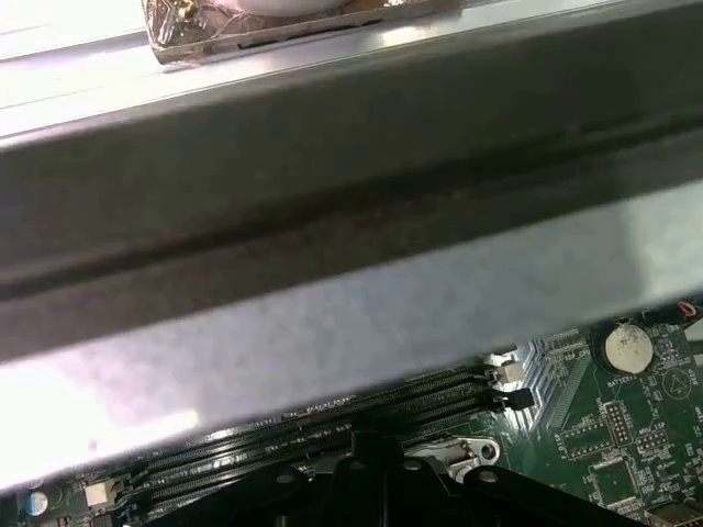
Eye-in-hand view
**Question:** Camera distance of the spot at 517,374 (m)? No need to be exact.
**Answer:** Around 0.16 m.

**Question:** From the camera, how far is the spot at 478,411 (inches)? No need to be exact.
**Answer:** Roughly 7 in from the viewpoint.

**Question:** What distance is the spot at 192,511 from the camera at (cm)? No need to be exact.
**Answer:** Roughly 9 cm from the viewpoint.

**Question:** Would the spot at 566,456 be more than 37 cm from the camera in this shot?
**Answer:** no

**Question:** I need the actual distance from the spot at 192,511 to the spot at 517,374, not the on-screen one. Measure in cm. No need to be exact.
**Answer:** About 12 cm apart.

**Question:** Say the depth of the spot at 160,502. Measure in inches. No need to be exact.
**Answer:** It's about 6 in away.

